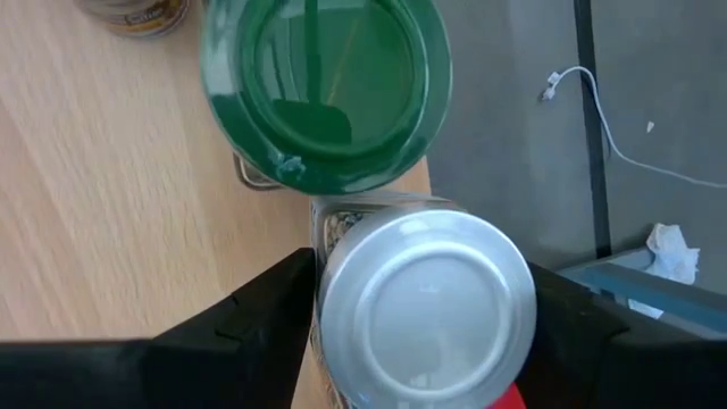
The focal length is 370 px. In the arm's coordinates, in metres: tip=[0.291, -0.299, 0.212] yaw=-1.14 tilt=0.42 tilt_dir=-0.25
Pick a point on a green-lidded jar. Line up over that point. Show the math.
Green-lidded jar: pixel (326, 69)
Where the gripper would land: (398, 263)
Gap right in the image ≈ -0.028 m
Gap up in the image ≈ 0.042 m
Image right, in the arm's axes = (cos(yaw), sin(yaw)) = (cos(-1.14), sin(-1.14)) = (0.418, -0.909)
Image up, in the arm's axes = (-sin(yaw), cos(yaw)) = (0.909, 0.418)
Move = gap right * image right + gap up * image up = -0.028 * (0.418, -0.909) + 0.042 * (0.909, 0.418) = (0.026, 0.043) m
Target = tip + move = (0.291, -0.299) + (0.026, 0.043) = (0.317, -0.256) m
Distance to move = sqrt(0.026^2 + 0.043^2) = 0.050 m
Lined up before moving (within 0.02 m)? 0.050 >= 0.02, so no
